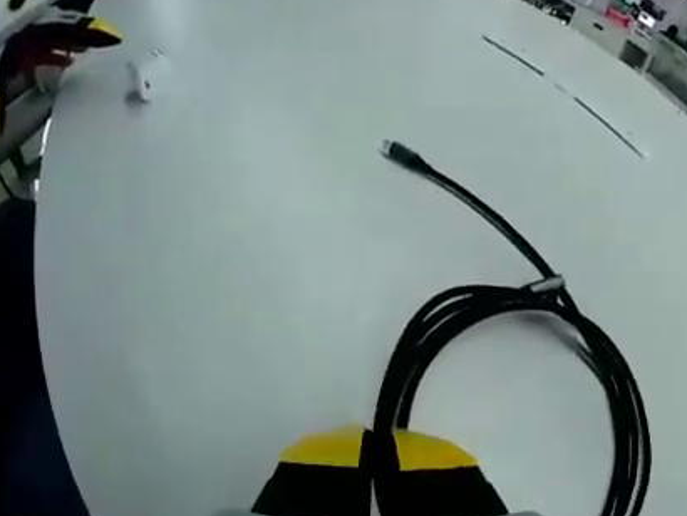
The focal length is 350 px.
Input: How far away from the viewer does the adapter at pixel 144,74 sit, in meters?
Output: 0.247
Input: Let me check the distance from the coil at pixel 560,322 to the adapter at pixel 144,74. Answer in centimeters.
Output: 36.5
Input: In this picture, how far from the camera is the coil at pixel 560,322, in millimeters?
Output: 172
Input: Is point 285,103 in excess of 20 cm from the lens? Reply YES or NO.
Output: YES
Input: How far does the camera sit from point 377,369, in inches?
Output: 6.0
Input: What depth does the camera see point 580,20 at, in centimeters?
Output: 145.9
